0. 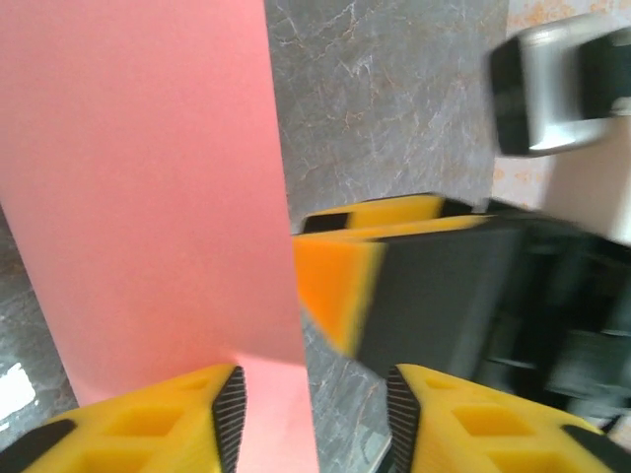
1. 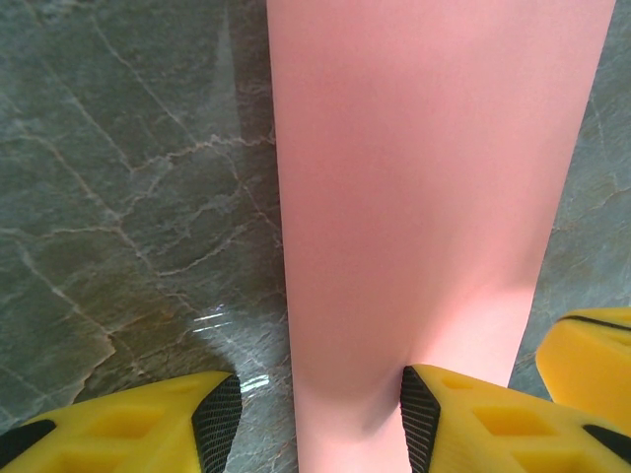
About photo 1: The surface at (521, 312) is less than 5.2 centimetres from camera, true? No.
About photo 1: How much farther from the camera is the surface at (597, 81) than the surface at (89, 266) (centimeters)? About 3.1 centimetres.
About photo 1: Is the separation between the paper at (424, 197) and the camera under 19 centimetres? Yes.
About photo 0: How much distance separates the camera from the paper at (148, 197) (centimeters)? About 8.5 centimetres.
